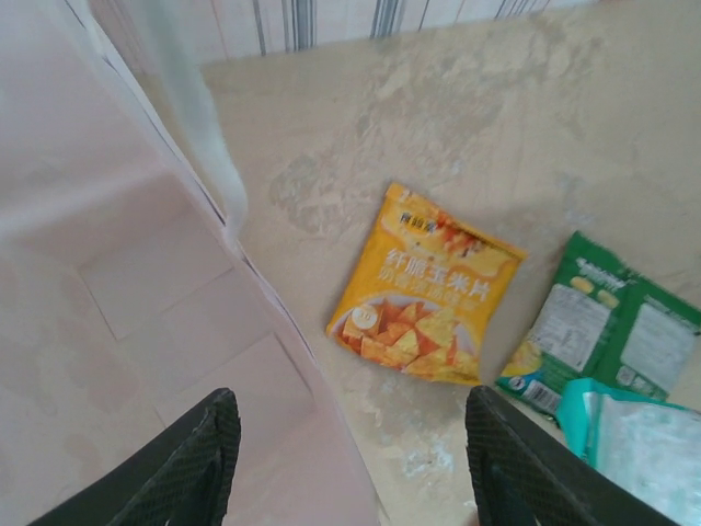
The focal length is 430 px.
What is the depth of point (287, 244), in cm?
37.7
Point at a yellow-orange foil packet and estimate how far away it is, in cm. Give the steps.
Position in the image: (429, 282)
Edge pixels: (396, 369), (461, 221)
Size in the image = √((461 - 396)² + (369 - 221)²) = 162 px
Physical size ≈ 13.9 cm
Distance = focal length × physical size / size in the image = 430 × 13.9 / 162 = 36.9 cm
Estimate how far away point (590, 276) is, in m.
0.37
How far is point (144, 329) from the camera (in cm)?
35.1
